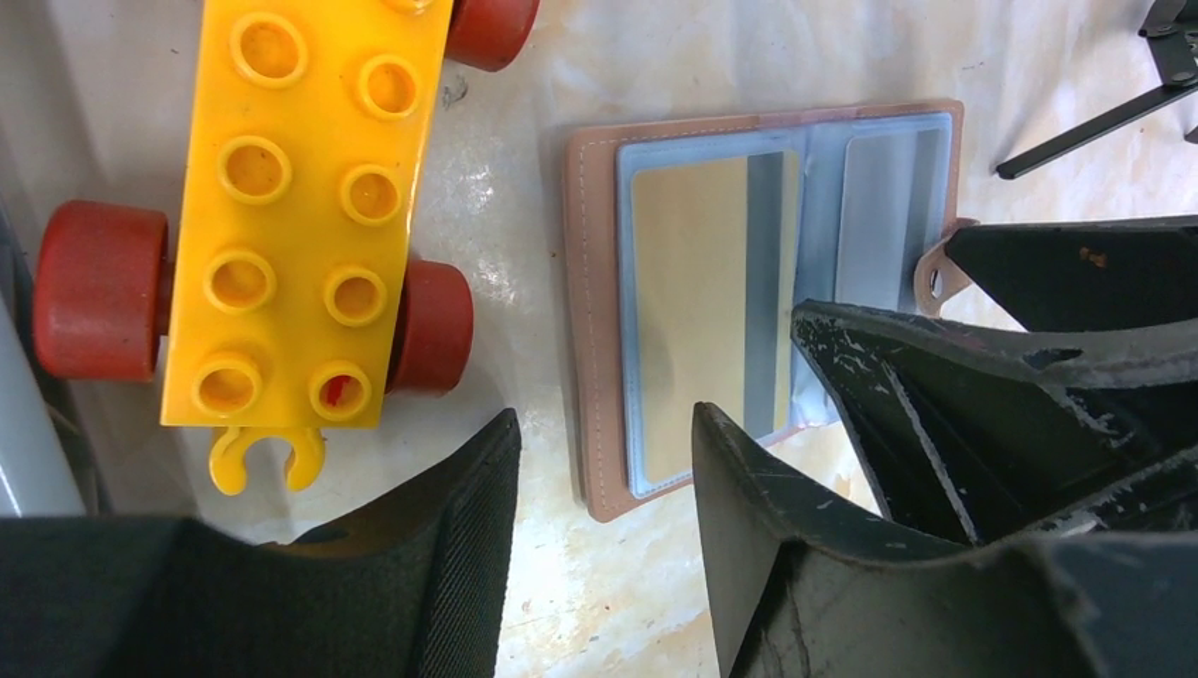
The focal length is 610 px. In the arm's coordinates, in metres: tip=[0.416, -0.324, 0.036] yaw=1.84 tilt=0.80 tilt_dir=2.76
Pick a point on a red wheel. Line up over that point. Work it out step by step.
Red wheel: at (102, 262)
Spot straight below the gripper: (588, 405)
Error right in the picture ≈ -0.089 m
Error up in the picture ≈ 0.045 m
Picture right, in the arm's axes = (cos(yaw), sin(yaw)) = (cos(1.84), sin(1.84)) = (-0.266, 0.964)
Picture up, in the arm's axes = (-sin(yaw), cos(yaw)) = (-0.964, -0.266)
Move = error right × picture right + error up × picture up = -0.089 × (-0.266, 0.964) + 0.045 × (-0.964, -0.266) = (-0.020, -0.098) m
Target = tip + move = (0.416, -0.324) + (-0.020, -0.098) = (0.396, -0.422) m
Distance to move = √((-0.020)² + (-0.098)²) = 0.100 m
Already lined up (within 0.02 m)? 0.100 ≥ 0.02, so no
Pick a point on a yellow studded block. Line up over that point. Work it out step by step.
Yellow studded block: at (318, 74)
Spot straight below the gripper: (588, 405)
Error right in the picture ≈ -0.060 m
Error up in the picture ≈ 0.071 m
Picture right, in the arm's axes = (cos(yaw), sin(yaw)) = (cos(1.84), sin(1.84)) = (-0.266, 0.964)
Picture up, in the arm's axes = (-sin(yaw), cos(yaw)) = (-0.964, -0.266)
Move = error right × picture right + error up × picture up = -0.060 × (-0.266, 0.964) + 0.071 × (-0.964, -0.266) = (-0.052, -0.077) m
Target = tip + move = (0.416, -0.324) + (-0.052, -0.077) = (0.364, -0.401) m
Distance to move = √((-0.052)² + (-0.077)²) = 0.093 m
Already lined up (within 0.02 m)? 0.093 ≥ 0.02, so no
